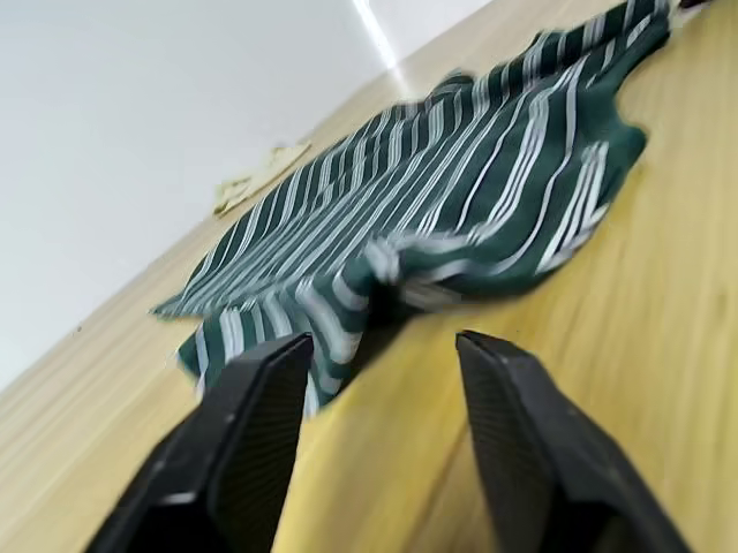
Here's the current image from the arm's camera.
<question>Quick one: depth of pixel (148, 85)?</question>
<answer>approximately 579 millimetres</answer>
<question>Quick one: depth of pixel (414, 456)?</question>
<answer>approximately 115 millimetres</answer>
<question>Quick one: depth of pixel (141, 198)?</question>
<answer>approximately 592 millimetres</answer>
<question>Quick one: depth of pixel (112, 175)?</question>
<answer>approximately 561 millimetres</answer>
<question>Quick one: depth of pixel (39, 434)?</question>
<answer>approximately 282 millimetres</answer>
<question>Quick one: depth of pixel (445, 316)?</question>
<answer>approximately 152 millimetres</answer>
